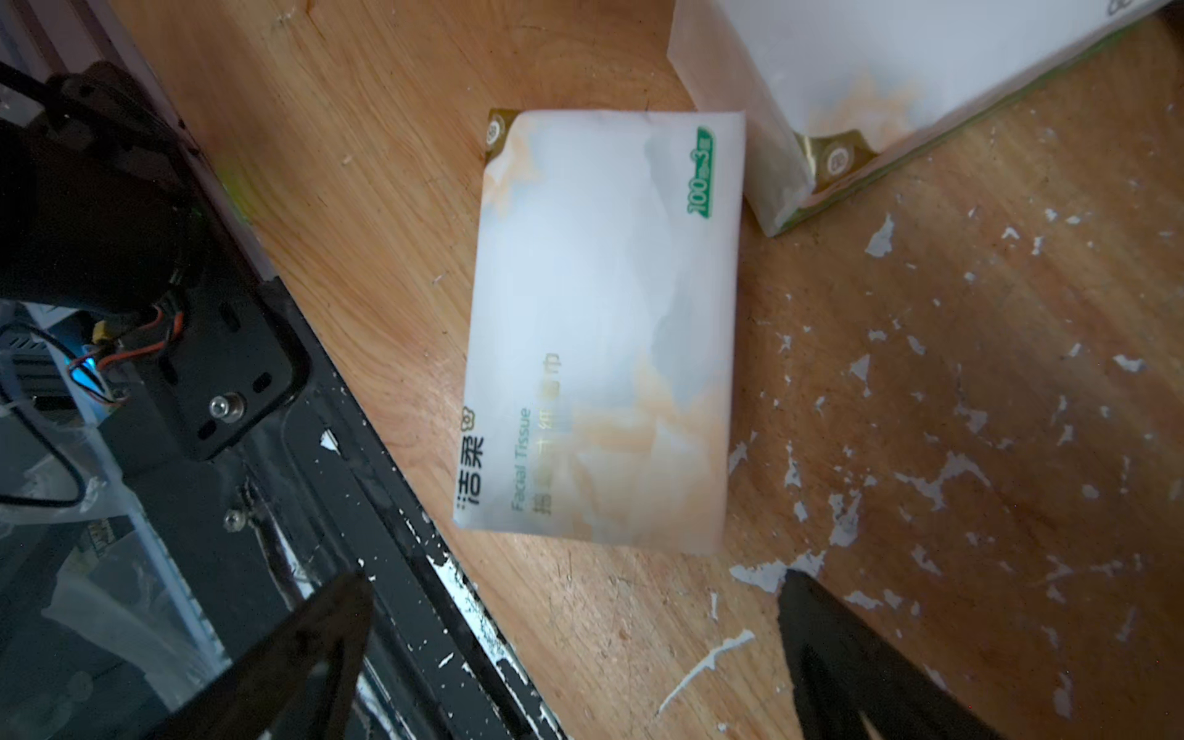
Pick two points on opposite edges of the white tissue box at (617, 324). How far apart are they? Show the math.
Real size ~ 8.4 cm
Edges: (472, 313), (732, 334)
Apparent size = sqrt((732 - 472)**2 + (334 - 313)**2) = 261 px
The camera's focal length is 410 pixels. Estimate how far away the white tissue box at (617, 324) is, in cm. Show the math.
Distance from the camera = focal length * real size / apparent size = 410 * 8.4 / 261 = 13.2 cm
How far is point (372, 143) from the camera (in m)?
0.204
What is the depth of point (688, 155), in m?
0.130
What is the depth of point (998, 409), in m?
0.166
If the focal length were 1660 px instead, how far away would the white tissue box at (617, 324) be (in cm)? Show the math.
Distance from the camera = focal length * real size / apparent size = 1660 * 8.4 / 261 = 53.4 cm
